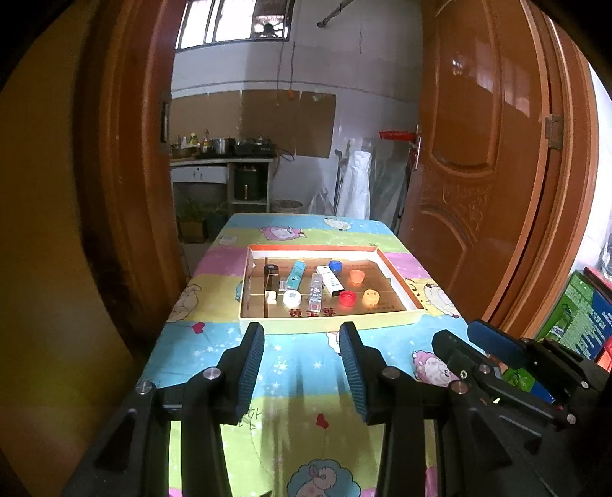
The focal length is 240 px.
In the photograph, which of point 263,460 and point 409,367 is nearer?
point 263,460

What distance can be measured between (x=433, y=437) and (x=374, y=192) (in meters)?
1.84

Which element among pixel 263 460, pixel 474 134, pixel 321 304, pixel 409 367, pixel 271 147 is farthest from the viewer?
pixel 271 147

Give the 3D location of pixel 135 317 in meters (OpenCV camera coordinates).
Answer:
(-0.237, 0.071, 0.265)

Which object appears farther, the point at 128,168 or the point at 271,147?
the point at 271,147

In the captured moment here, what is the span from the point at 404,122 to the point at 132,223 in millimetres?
2527

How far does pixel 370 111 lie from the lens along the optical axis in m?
1.86

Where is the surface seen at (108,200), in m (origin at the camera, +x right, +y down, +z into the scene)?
(-0.238, -0.081, 0.203)

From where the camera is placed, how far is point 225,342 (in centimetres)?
30.7

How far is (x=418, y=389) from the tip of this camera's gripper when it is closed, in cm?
7.7

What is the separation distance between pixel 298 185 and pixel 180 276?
6.604 feet

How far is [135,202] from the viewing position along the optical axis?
0.25 meters

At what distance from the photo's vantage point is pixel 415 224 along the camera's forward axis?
3.666 feet

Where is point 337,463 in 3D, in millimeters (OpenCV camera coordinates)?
(35, 201, 176)

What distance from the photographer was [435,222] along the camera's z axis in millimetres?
904

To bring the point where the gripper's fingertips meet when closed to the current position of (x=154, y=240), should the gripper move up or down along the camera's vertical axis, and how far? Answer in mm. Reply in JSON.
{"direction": "up", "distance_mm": 75}

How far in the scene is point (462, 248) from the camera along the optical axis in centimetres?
70.8

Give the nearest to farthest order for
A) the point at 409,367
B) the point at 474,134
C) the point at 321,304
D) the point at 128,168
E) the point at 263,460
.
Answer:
the point at 263,460, the point at 128,168, the point at 409,367, the point at 321,304, the point at 474,134

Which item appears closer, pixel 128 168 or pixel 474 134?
pixel 128 168

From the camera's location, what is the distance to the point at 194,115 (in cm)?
178.0

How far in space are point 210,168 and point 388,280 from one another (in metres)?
1.64

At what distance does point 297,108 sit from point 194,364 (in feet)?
7.42

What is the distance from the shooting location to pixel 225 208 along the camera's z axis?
1918 millimetres

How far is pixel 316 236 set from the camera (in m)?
0.65

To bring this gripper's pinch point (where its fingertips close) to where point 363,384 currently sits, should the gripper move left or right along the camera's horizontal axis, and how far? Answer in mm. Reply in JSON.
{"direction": "right", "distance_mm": 22}

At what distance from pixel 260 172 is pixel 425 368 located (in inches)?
71.47

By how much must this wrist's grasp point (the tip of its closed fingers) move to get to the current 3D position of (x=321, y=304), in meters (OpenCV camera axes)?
(0.032, 0.028, 0.266)
